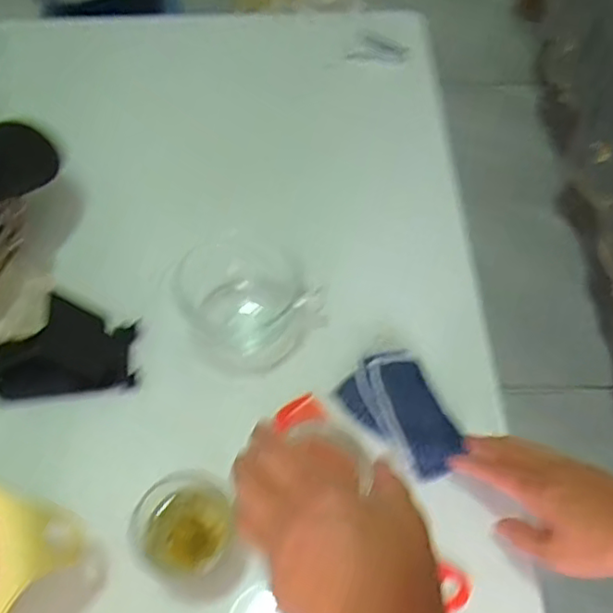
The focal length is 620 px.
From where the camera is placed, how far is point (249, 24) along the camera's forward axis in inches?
31.47

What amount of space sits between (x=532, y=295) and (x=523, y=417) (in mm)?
342

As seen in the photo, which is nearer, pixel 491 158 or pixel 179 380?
pixel 179 380

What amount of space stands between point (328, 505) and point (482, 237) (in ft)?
3.591

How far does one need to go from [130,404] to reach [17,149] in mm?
267

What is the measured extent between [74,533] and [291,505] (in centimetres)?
22.2

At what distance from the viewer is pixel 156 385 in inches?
22.49

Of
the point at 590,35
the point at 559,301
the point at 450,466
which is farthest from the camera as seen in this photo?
the point at 559,301

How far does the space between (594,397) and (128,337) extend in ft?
2.779

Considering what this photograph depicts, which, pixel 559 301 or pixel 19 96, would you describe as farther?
pixel 559 301

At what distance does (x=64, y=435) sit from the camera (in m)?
0.551

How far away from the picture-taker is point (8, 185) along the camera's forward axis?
0.571 meters

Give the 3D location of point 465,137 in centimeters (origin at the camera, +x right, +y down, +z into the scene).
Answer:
(36.4, -38.7, 141.8)

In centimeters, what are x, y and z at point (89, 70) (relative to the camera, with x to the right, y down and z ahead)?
(-28.7, -31.1, 81.8)

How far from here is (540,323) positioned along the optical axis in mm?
1319

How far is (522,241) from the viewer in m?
1.306

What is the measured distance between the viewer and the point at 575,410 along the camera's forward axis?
1082 millimetres

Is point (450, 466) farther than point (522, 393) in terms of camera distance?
No

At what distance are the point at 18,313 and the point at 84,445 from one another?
6.55 inches

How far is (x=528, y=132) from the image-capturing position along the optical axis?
4.702 feet

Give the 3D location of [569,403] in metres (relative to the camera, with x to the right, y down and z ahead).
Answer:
(0.460, 0.169, 1.085)

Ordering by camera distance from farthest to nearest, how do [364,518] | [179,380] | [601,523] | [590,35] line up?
[590,35]
[179,380]
[601,523]
[364,518]

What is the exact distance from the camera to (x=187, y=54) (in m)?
0.818
